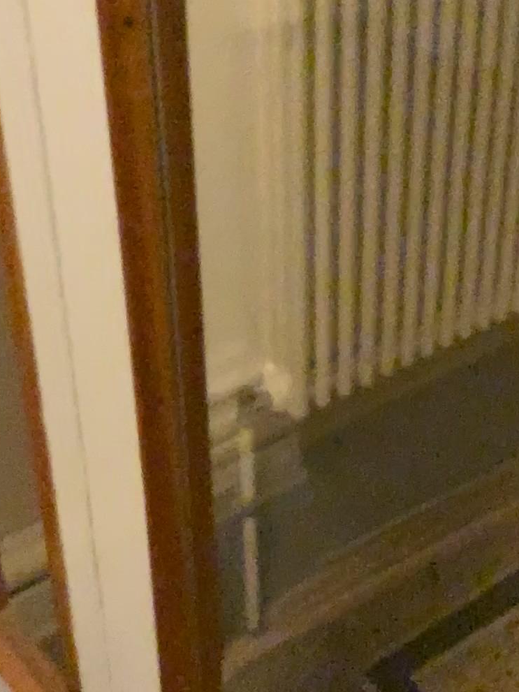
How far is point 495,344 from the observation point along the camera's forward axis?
7.05ft

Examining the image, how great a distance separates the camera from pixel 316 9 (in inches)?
57.7

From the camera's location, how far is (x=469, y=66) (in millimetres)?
1685

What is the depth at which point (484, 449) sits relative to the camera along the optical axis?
227cm

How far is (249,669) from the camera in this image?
1.86 metres

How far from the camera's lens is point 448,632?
1.93m

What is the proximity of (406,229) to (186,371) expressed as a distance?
3.42 ft

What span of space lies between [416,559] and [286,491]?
0.34 meters

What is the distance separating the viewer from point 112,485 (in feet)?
2.85

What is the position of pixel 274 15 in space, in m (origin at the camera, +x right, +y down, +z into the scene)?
(0.02, -0.43, 1.46)

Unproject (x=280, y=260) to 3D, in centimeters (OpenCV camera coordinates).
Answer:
(3, -12, 162)

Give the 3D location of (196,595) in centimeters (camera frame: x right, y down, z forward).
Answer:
(-5, 19, 87)

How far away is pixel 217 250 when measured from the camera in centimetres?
170

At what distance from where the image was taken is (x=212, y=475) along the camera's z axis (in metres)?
1.83
